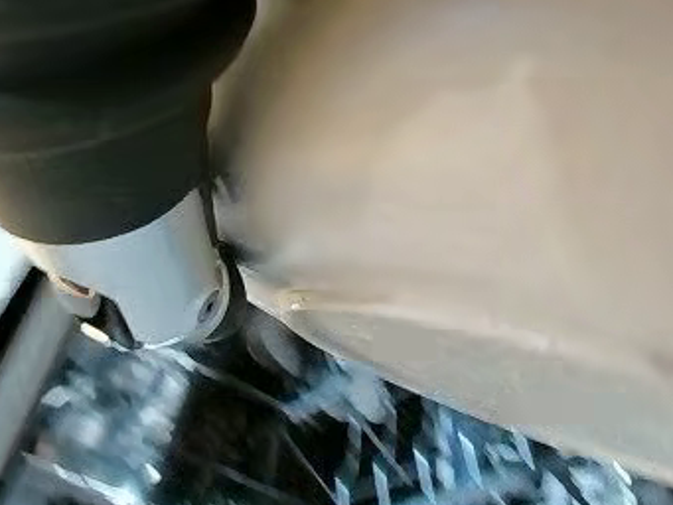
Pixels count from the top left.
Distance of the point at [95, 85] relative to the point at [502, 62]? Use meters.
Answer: Around 0.050m
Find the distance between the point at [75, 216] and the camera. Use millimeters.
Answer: Around 95mm
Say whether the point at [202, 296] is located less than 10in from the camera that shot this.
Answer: Yes
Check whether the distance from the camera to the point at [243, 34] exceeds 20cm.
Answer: No
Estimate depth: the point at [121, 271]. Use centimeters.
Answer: Around 10.8cm
